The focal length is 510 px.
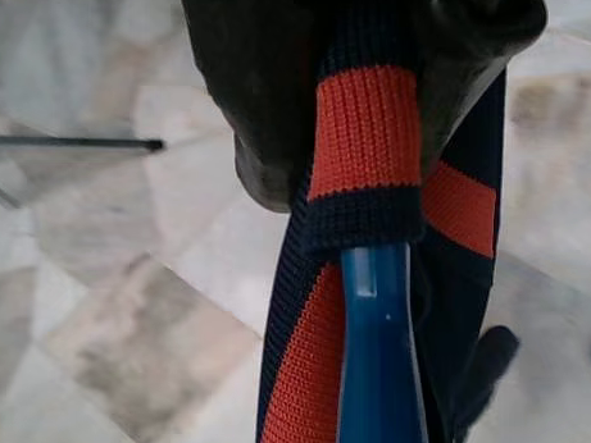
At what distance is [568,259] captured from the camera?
67.5cm

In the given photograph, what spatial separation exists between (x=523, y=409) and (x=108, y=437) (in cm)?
71.8

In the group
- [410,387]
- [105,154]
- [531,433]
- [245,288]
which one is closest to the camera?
[410,387]

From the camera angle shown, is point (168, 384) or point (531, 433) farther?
point (168, 384)

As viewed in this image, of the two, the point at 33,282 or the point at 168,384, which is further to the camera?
the point at 33,282

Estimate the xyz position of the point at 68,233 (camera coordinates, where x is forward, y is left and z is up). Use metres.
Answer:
(1.044, 0.467, -0.026)

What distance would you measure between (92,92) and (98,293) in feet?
1.386

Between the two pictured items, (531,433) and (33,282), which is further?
(33,282)

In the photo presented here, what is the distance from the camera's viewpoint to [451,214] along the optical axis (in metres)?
0.109

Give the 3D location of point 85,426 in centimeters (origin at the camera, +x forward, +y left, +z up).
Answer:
(95.3, 40.1, -39.3)

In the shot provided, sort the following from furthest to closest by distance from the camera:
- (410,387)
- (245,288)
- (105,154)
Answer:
(105,154), (245,288), (410,387)

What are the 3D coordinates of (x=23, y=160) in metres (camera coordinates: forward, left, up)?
(1.128, 0.603, 0.135)

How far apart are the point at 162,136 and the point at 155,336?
379 mm

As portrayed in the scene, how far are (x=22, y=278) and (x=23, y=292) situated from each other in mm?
31

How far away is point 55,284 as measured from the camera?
1.037m

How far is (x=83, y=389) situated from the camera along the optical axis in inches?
38.12

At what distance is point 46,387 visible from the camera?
1.005 metres

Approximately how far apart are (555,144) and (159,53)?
73.7cm

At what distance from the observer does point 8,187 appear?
113.7cm

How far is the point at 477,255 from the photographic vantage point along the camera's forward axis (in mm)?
117

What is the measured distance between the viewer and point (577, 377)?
0.644m

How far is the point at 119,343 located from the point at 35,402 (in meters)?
0.244

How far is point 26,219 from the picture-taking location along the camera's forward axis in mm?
1099
